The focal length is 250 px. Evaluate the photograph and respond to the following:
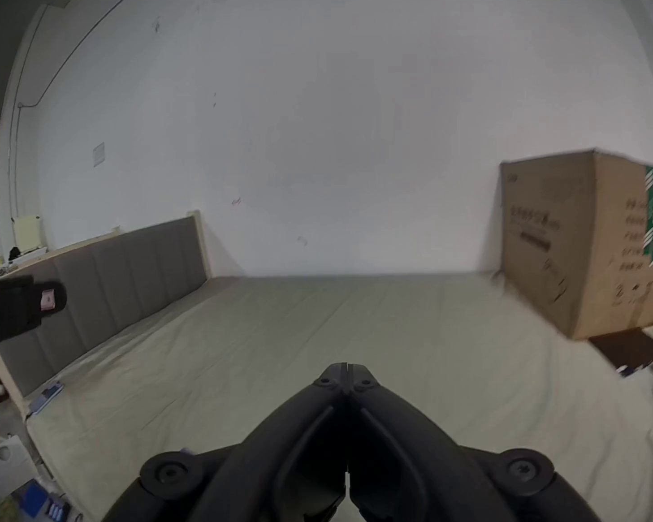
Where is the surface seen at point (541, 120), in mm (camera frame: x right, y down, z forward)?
(952, -640, 752)

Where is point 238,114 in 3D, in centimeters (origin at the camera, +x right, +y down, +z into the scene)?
(-45.0, -72.4, 109.3)

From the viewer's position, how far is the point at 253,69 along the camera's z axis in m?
1.008

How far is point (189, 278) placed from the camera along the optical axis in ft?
3.904

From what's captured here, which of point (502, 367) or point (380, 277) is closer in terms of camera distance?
point (502, 367)

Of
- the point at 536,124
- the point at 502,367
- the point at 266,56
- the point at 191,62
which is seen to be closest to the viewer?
the point at 502,367

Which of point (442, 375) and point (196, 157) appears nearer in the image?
point (442, 375)

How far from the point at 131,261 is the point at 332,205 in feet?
2.963

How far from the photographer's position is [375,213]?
42.68 inches

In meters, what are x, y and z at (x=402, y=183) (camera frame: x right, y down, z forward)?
(0.318, -0.332, 1.018)

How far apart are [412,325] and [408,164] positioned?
0.677 meters

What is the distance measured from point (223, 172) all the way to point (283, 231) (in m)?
0.451

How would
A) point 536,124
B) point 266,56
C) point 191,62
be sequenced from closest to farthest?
1. point 536,124
2. point 266,56
3. point 191,62

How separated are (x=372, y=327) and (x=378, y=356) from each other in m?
0.136

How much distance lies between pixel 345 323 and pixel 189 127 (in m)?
1.312

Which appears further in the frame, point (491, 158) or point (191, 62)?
point (191, 62)

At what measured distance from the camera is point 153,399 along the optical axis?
0.448 meters

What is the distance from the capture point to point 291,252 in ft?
4.045

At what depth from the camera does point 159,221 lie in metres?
1.394

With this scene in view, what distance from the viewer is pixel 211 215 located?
1.285 metres

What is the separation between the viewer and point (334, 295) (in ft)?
3.128

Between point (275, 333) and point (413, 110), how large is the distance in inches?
39.67

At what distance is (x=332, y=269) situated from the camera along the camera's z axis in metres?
1.205
